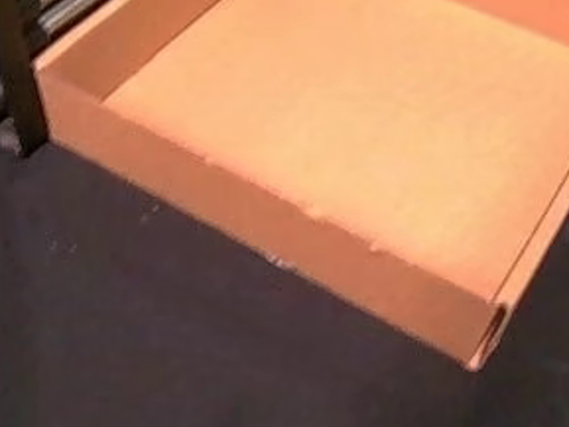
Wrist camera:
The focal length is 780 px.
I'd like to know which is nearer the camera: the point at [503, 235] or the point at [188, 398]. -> the point at [188, 398]
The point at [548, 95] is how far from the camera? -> 36.2 centimeters
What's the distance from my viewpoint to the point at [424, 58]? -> 37.5 centimeters
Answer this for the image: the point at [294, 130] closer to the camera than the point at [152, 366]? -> nope
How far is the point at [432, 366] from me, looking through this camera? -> 26.6 centimeters
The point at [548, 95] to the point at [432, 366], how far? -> 16.0 centimeters
